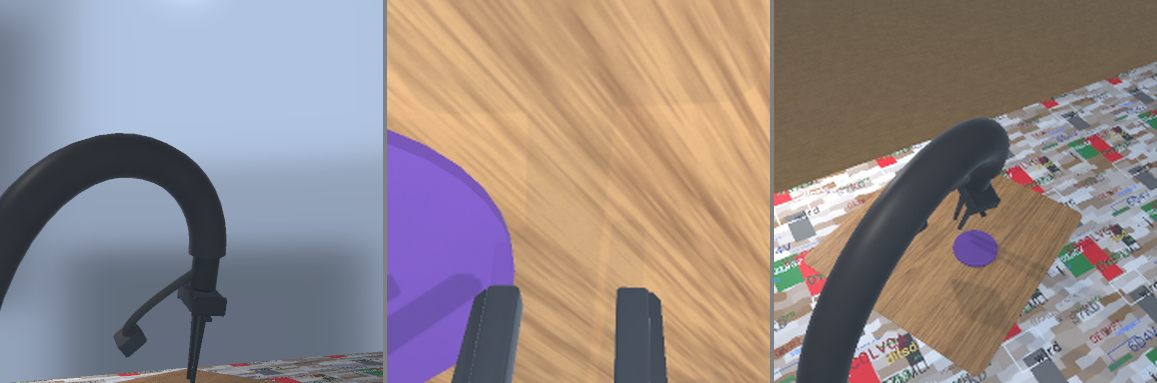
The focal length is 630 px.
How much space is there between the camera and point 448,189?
0.12 metres

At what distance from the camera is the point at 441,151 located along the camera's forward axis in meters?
0.12

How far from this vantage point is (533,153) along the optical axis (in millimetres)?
125

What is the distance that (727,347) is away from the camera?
0.642 feet

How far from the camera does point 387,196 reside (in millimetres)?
120
